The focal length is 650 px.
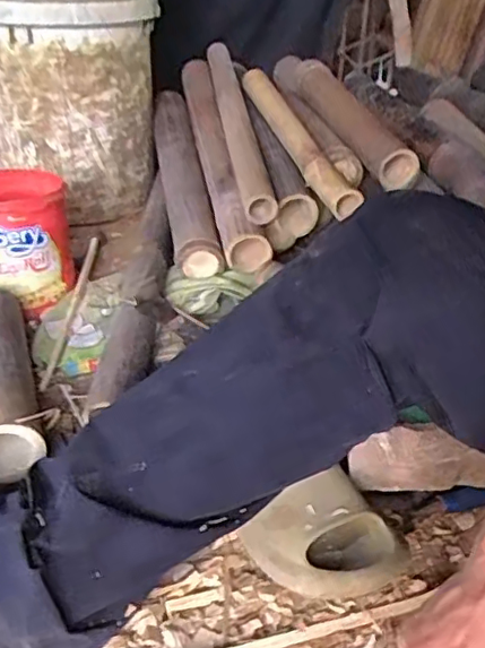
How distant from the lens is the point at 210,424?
482 millimetres

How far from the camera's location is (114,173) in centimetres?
104.7

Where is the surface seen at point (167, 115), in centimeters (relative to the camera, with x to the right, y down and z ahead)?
(-11.5, -32.3, 107.1)

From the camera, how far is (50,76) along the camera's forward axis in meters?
0.946

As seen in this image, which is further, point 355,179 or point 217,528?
point 355,179

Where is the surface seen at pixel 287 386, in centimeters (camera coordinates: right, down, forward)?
(3.4, 4.6, 47.8)

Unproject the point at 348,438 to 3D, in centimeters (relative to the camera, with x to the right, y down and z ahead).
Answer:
(7.9, 8.6, 47.7)

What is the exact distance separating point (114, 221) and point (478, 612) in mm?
876

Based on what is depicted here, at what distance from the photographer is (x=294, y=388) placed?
18.79 inches

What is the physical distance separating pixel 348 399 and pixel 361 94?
85.8 centimetres

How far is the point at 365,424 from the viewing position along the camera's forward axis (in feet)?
1.558

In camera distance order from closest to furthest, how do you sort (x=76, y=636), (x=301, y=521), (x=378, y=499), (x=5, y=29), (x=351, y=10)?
(x=76, y=636)
(x=301, y=521)
(x=378, y=499)
(x=5, y=29)
(x=351, y=10)

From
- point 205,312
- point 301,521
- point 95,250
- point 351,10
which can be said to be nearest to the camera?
point 301,521

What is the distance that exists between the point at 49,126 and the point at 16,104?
0.049 m

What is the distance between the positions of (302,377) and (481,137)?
2.340 feet

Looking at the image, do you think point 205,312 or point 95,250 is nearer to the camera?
point 205,312

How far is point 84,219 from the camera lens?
3.495 ft

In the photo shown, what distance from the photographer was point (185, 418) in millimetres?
488

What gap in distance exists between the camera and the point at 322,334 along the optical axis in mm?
482

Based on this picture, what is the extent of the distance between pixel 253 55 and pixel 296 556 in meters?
1.260

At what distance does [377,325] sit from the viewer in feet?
1.538

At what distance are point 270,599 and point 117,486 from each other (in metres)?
0.158

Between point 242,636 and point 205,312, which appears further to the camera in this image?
point 205,312
